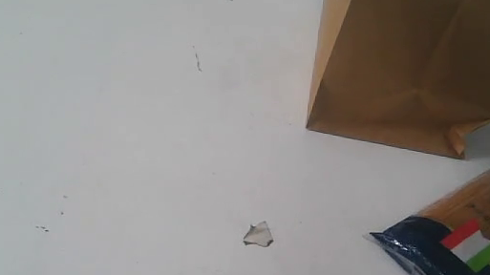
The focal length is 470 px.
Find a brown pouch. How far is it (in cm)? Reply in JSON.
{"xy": [417, 65], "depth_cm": 35.8}
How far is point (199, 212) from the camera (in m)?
0.34
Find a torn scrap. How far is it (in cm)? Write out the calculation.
Location: (258, 236)
Edge pixels: (245, 234), (270, 234)
Size in pixels = 270 - 245 = 25 px
Physical size ≈ 1.8 cm
Distance = focal length · physical size / size in pixels = 470 · 1.8 / 25 = 33.8 cm
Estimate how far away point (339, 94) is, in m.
0.39
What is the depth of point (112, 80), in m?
0.43
